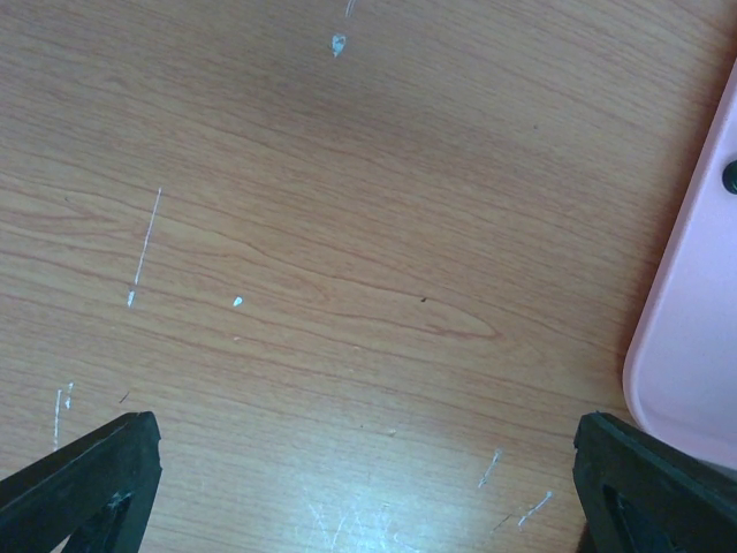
What distance is the wooden table near (346, 230) from the camera at?
A: 7.1 inches
B: 4.5 inches
A
What distance is the surface at (358, 474) from the camera at?
A: 12.1 inches
B: 7.4 inches
B
What distance is the surface at (127, 65) from the camera at?
A: 9.7 inches
B: 6.5 inches
C: 2.9 inches
D: 4.3 inches
B
What distance is the surface at (643, 118) from the camera at?
A: 7.5 inches
B: 4.5 inches
C: 12.7 inches
A
What distance is the surface at (640, 471) from the camera at?
A: 2.8 inches
B: 1.6 inches
C: 0.8 inches
D: 5.2 inches
A
What distance is the surface at (340, 243) from the camera at?
A: 3.2 inches
B: 7.1 inches
B
What's the distance between the surface at (127, 65) and the wooden table near (346, 230)?
A: 16.1 inches
B: 4.0 inches
C: 2.0 inches
D: 8.0 inches
B
depth of the surface at (202, 479)
A: 7.1 inches
B: 4.3 inches
A
